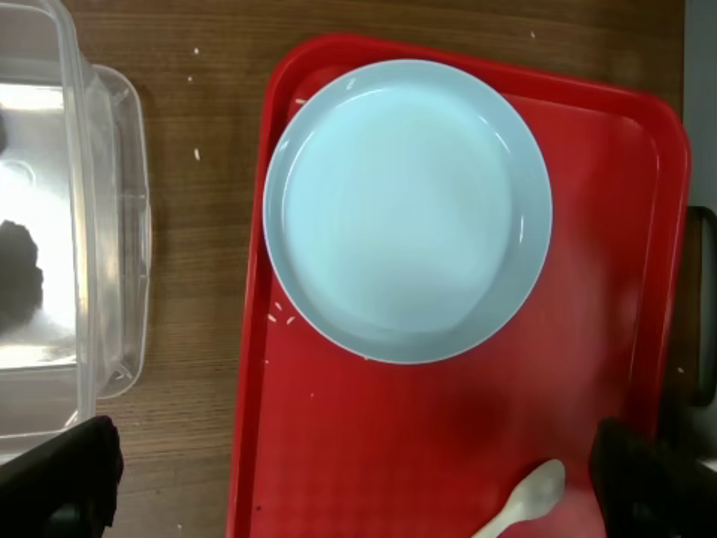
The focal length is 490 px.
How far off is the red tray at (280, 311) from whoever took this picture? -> about 306 millimetres
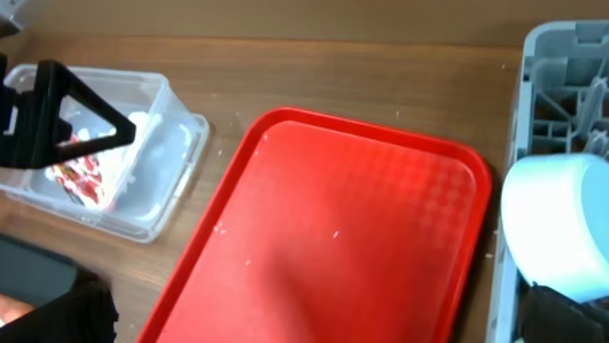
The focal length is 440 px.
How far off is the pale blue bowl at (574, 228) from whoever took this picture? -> about 287 millimetres
